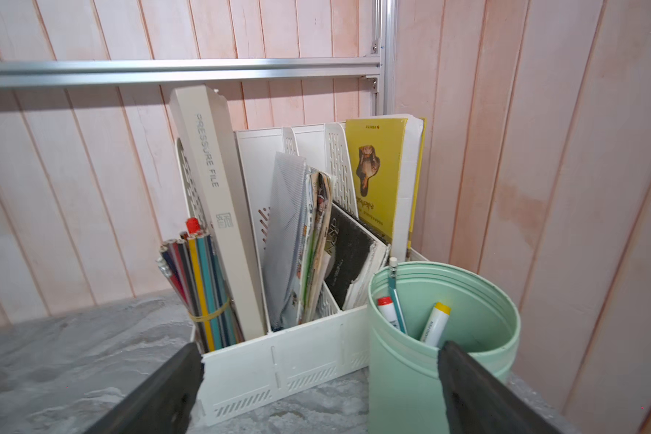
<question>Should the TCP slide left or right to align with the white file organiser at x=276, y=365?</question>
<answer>Left.</answer>
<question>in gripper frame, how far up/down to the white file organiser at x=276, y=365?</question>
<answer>Down: 17.2 cm.</answer>
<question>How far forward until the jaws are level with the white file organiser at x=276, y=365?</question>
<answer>11.3 cm.</answer>
